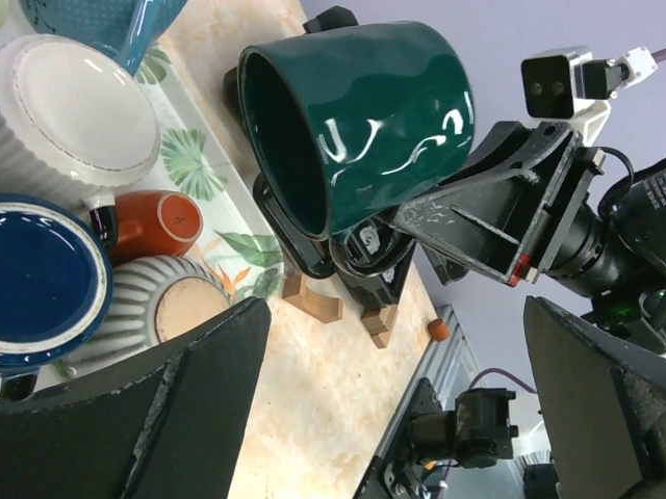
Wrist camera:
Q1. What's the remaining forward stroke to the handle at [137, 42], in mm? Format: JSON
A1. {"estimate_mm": 229}

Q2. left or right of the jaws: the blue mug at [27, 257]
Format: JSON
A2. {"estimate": "left"}

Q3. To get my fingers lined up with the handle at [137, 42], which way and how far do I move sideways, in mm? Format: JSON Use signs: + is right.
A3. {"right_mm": -180}

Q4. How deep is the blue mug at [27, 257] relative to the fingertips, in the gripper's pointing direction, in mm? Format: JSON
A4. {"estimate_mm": 49}

